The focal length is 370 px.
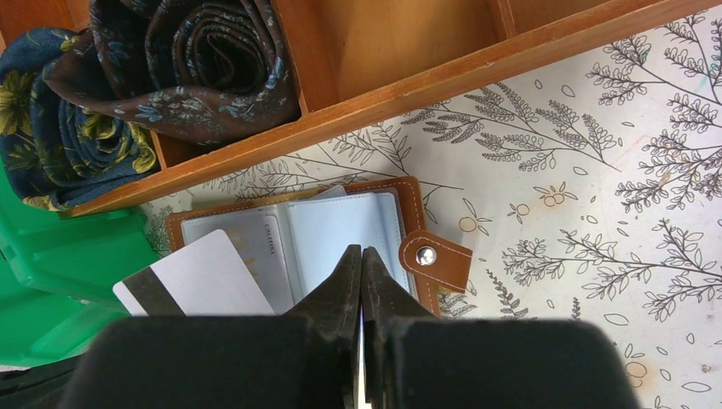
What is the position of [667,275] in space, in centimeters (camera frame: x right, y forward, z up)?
(13.9, 16.7, -3.1)

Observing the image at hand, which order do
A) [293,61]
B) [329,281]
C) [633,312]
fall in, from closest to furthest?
[329,281]
[293,61]
[633,312]

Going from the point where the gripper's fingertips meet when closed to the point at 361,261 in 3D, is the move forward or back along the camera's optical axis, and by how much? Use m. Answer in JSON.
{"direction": "back", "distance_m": 0.026}

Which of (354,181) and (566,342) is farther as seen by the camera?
(354,181)

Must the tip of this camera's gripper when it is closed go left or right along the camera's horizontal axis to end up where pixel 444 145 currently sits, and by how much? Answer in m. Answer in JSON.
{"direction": "right", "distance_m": 0.042}

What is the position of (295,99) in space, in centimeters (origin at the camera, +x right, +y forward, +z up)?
(-2.9, 15.3, 4.5)

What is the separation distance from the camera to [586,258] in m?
0.176

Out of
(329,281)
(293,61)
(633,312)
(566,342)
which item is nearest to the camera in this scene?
(566,342)

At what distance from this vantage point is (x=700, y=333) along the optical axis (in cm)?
16.7

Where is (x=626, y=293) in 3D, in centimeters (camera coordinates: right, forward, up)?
(12.4, 17.3, -4.0)

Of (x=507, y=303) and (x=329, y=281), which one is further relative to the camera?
(x=507, y=303)

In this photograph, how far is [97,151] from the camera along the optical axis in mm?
213

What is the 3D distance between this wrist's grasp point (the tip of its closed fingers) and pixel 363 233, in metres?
0.041

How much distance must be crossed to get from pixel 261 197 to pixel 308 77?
0.089 meters

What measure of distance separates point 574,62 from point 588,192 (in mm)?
59

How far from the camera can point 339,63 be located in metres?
0.194

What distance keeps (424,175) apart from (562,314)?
0.099m

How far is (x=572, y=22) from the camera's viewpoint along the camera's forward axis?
122 millimetres

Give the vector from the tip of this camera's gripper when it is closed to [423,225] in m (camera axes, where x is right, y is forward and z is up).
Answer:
(0.031, 0.037, 0.010)

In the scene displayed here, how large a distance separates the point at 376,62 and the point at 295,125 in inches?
2.41

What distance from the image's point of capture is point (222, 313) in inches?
6.66

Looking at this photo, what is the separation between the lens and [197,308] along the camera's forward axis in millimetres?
168

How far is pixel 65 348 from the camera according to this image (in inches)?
9.92

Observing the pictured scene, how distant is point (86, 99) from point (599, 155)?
21.8 centimetres

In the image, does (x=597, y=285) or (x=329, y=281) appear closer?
(x=329, y=281)

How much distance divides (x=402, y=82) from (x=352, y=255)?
6.9 centimetres

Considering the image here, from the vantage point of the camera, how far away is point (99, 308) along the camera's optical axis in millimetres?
232
